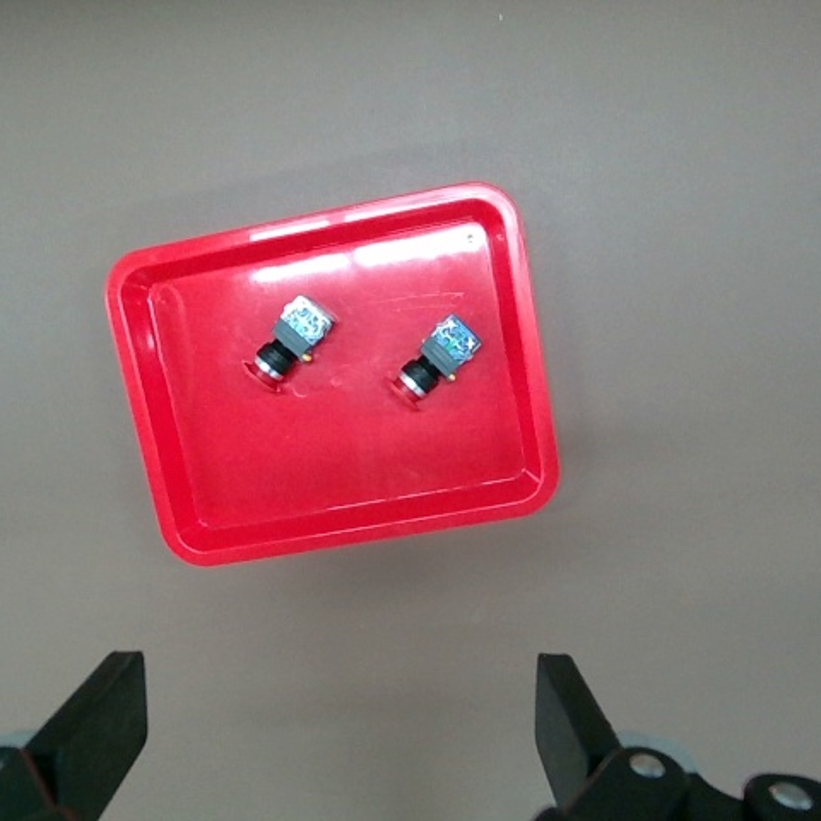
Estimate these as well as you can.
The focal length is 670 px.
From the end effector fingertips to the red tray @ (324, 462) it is 400 mm.
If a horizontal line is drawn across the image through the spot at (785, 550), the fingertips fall below it.
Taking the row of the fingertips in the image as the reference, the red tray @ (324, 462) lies above it.
